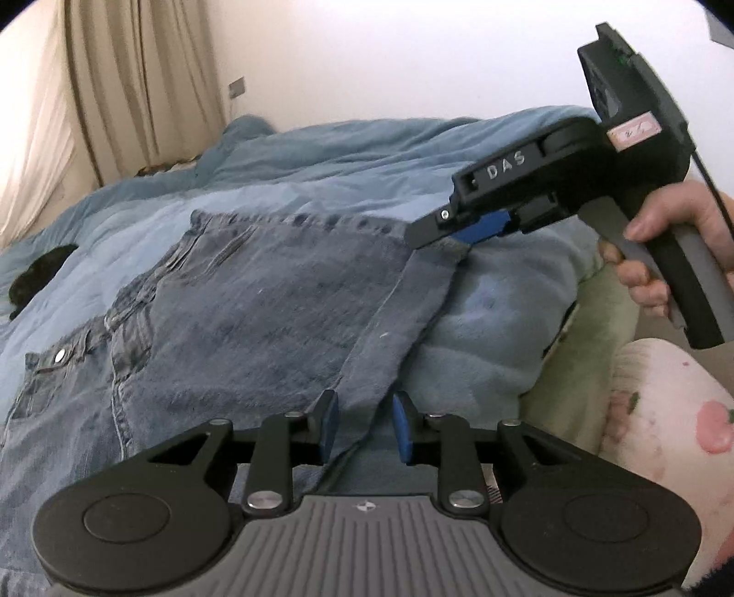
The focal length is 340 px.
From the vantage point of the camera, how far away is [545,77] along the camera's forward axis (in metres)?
0.603

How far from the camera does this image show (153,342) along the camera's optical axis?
231mm

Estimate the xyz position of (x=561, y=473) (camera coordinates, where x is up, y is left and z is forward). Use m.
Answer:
(-0.034, -0.043, 0.063)

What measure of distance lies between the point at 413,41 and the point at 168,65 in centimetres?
139.5

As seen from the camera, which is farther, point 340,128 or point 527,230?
point 340,128

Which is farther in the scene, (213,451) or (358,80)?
(358,80)

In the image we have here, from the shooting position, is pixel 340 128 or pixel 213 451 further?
pixel 340 128

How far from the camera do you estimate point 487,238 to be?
22.3 centimetres

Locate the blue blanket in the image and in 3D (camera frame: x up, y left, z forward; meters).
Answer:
(496, 302), at (0.012, -0.081, 0.209)

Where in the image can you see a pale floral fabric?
[664, 413]

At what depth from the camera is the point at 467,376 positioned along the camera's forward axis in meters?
0.179

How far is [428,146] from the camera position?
2.244ft

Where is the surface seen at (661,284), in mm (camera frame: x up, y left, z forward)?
(21, -161, 137)

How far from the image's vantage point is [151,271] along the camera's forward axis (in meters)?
0.354

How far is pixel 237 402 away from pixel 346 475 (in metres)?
0.073

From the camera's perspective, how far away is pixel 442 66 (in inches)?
30.22

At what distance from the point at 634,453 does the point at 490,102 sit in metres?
0.903

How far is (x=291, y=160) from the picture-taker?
3.259 ft

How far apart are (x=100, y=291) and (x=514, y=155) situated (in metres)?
0.529
